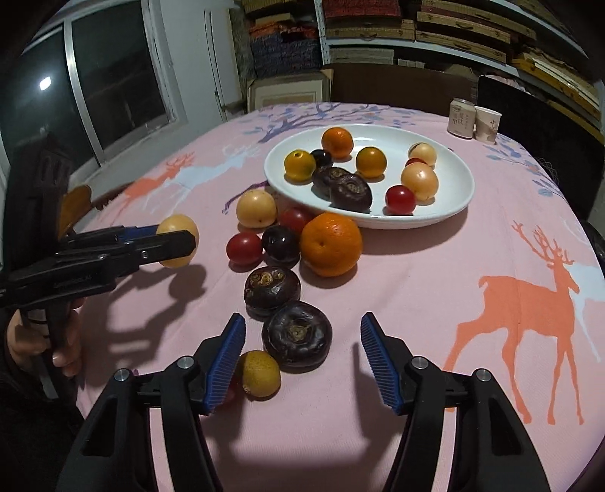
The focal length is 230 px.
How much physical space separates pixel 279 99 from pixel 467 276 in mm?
1605

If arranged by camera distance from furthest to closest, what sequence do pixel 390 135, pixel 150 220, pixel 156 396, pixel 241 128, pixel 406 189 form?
pixel 241 128 → pixel 390 135 → pixel 150 220 → pixel 406 189 → pixel 156 396

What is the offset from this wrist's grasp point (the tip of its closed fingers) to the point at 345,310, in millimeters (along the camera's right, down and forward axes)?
(28, 1, 32)

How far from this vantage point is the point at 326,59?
106.3cm

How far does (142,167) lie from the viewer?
41.33 inches

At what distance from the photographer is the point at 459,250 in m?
0.183

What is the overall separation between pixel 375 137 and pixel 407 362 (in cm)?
35.6

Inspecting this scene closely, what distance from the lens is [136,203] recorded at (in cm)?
31.6

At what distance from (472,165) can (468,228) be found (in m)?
0.192

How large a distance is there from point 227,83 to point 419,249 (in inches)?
68.97

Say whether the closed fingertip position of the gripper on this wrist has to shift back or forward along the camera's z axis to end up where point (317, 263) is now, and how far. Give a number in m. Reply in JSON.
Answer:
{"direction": "forward", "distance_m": 0.035}

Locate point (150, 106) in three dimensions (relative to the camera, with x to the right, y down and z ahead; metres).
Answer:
(-0.963, -0.951, 0.983)

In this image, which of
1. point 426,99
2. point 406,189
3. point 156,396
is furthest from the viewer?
point 426,99

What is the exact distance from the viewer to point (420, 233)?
203mm

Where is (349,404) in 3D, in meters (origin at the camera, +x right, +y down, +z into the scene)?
(0.027, 0.086, 0.116)

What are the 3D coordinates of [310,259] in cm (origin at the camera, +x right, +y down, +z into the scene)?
(0.4, 0.1, 16.6)

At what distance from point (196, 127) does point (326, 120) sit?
1.207 m

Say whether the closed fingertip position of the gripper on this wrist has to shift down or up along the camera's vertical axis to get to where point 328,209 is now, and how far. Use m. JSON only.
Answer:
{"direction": "up", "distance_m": 0.075}

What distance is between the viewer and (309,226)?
169 millimetres

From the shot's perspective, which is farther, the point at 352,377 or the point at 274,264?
the point at 274,264

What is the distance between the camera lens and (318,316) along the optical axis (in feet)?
0.455

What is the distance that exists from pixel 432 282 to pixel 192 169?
0.409m

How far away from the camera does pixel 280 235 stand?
7.20 inches

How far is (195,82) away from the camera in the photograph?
1.061 metres

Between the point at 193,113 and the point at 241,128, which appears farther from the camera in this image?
the point at 193,113

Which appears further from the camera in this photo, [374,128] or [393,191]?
[374,128]

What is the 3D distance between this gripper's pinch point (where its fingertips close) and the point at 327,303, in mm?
41
